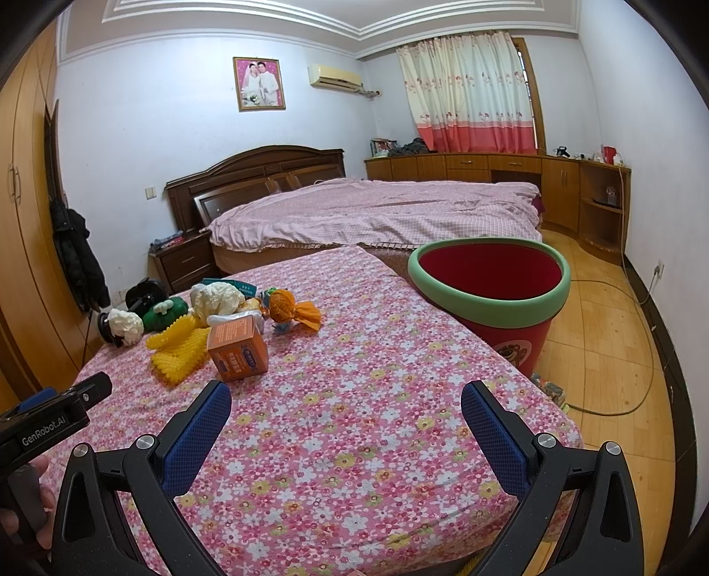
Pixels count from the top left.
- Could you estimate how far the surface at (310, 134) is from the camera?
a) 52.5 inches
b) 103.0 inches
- b
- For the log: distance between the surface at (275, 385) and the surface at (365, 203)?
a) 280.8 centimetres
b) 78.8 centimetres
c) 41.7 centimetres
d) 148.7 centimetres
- d
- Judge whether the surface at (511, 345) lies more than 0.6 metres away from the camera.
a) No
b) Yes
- a
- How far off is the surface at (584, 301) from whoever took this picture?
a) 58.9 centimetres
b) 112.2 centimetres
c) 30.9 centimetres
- b
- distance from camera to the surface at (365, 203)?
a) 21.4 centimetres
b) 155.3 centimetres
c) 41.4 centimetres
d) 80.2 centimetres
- b
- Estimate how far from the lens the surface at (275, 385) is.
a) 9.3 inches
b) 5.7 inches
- a
